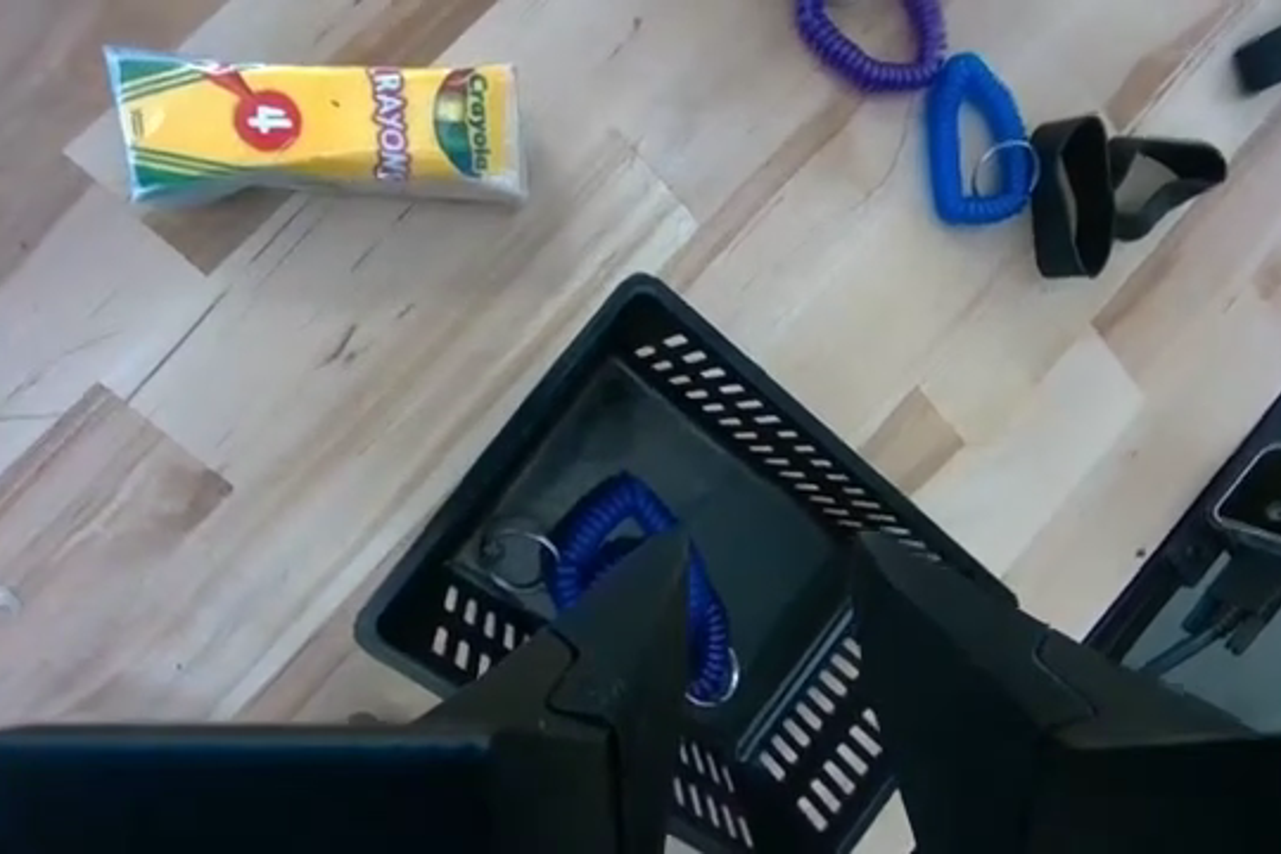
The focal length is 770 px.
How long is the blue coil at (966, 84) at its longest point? Approx. 58 mm.
